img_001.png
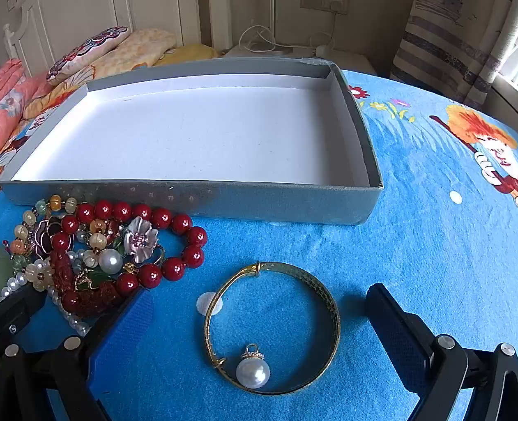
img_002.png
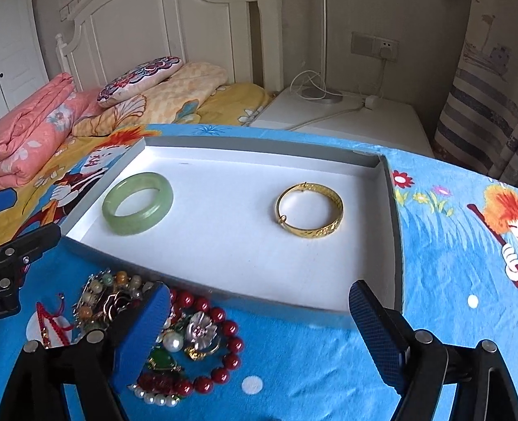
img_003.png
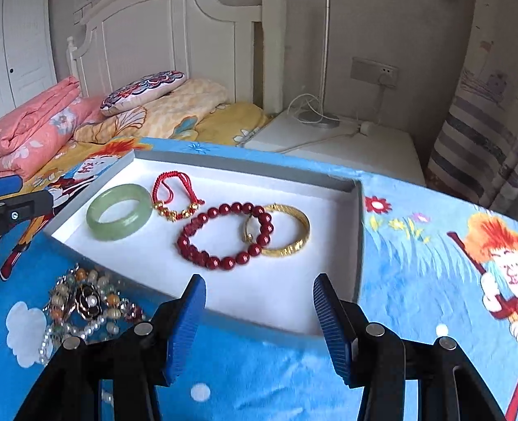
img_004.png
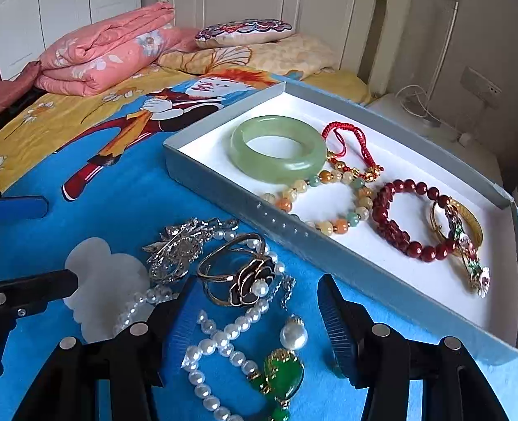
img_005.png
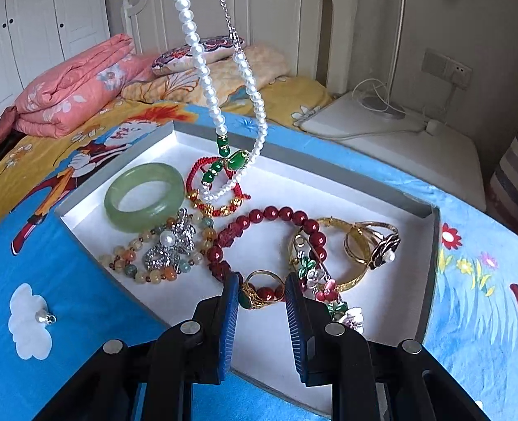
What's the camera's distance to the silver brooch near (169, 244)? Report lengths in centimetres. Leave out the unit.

16.9

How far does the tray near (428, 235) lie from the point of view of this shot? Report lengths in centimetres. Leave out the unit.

16.2

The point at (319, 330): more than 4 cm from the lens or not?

yes

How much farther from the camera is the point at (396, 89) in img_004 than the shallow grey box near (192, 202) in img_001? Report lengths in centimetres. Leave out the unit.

66.7

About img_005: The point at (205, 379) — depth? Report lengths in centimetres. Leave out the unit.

6.4

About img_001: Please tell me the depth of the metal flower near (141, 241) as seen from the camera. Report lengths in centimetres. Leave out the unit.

11.5

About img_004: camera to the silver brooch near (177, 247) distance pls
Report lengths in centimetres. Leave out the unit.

13.8

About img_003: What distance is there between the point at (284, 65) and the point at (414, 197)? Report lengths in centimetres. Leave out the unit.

82.7

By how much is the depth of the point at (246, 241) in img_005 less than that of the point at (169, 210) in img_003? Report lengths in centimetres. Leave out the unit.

6.4

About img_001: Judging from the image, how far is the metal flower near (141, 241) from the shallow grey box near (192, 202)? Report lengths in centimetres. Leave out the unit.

3.3

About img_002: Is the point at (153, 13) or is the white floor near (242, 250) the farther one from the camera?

point at (153, 13)

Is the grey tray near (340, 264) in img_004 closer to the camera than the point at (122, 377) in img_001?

no

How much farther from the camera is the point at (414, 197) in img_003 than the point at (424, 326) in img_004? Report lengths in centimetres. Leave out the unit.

15.9

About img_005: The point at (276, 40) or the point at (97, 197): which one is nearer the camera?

point at (97, 197)

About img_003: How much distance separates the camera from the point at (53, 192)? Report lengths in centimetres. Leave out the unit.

29.3

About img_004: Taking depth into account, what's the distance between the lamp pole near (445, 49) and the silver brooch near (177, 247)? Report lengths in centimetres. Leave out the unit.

93.2

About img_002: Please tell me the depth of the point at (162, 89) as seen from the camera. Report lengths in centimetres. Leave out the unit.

75.8

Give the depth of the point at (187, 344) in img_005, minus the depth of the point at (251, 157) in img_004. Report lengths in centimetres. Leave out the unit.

-11.2

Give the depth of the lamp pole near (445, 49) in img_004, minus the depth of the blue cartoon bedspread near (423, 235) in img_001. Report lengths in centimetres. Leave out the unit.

39.8

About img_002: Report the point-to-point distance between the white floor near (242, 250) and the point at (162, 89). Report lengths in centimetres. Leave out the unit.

78.6

